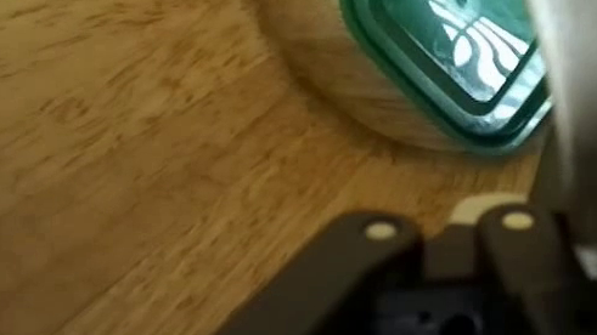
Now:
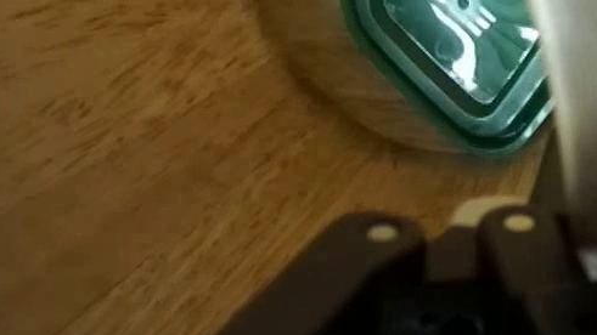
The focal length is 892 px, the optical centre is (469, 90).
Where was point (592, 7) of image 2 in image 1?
moved
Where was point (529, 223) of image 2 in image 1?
on the gripper
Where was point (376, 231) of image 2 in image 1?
on the gripper
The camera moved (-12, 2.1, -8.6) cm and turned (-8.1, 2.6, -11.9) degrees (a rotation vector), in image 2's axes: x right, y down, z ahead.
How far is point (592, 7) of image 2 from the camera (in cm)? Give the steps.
Same point in image 1: it moved, so can't triangulate
Depth by eye ≈ 11.0 cm
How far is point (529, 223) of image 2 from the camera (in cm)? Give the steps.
Same point in image 1: it moves with the camera, so can't triangulate
Depth by eye ≈ 12.6 cm
